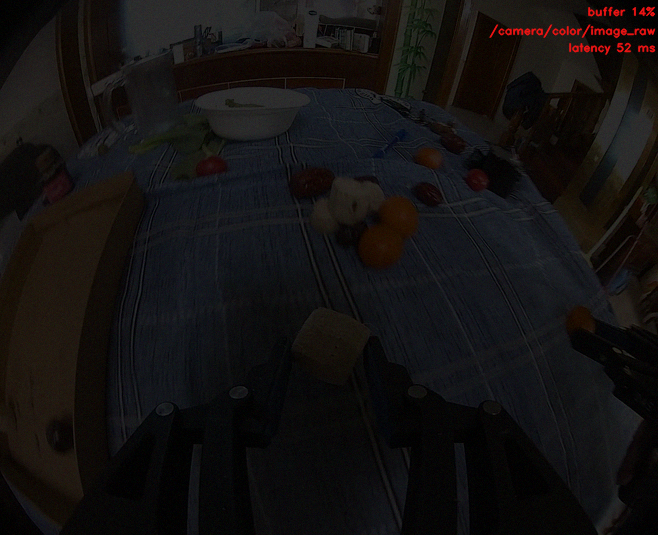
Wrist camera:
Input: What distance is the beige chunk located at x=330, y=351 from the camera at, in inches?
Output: 4.2 inches
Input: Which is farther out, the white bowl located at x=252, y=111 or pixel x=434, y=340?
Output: the white bowl located at x=252, y=111
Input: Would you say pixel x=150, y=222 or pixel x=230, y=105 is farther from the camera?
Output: pixel x=230, y=105
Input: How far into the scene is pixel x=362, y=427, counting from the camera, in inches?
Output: 4.8 inches
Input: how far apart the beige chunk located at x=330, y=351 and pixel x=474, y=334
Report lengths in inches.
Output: 4.6 inches
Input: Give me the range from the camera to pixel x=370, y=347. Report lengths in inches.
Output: 4.2 inches
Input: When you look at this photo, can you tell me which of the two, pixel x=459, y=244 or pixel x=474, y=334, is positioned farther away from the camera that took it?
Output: pixel x=459, y=244
